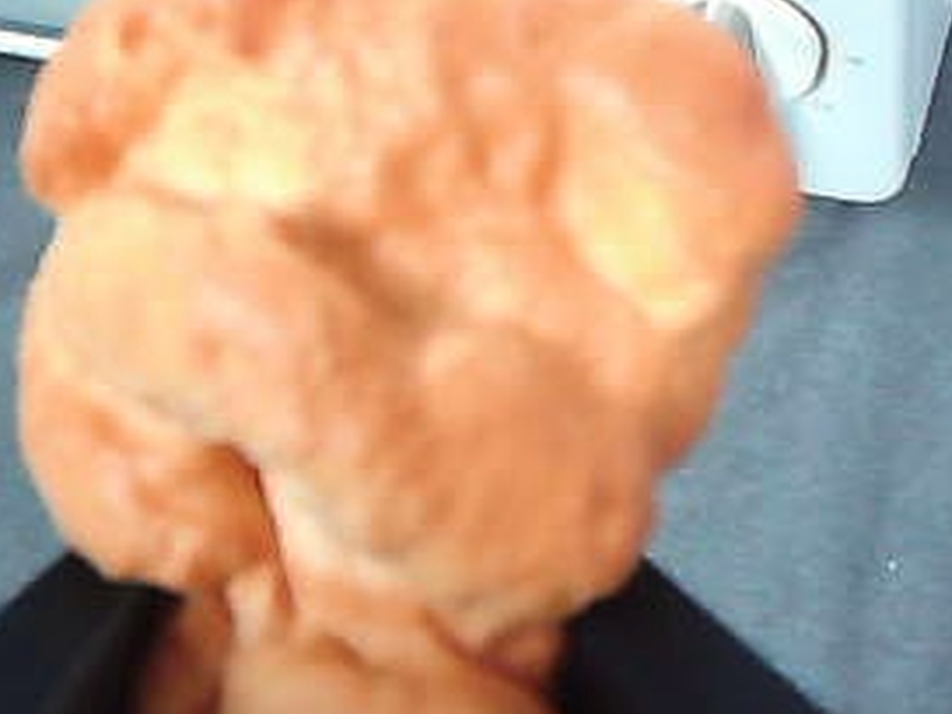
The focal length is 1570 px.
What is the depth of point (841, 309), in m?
0.360
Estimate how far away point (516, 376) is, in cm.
9.6
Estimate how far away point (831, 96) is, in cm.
31.5
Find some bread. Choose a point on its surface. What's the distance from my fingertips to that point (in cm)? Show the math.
Where the fingertips would meet: at (355, 535), depth ≈ 12.3 cm
Bread: at (421, 222), depth ≈ 9.9 cm
Ahead = object depth - fingertip depth = 9.9 - 12.3 = -2.4 cm
Right of the fingertips ≈ 0.4 cm
Down from the fingertips ≈ -2.5 cm
Distance = √(ahead² + right² + down²) = √((-2.4)² + 0.4² + (-2.5)²) = 3.5 cm
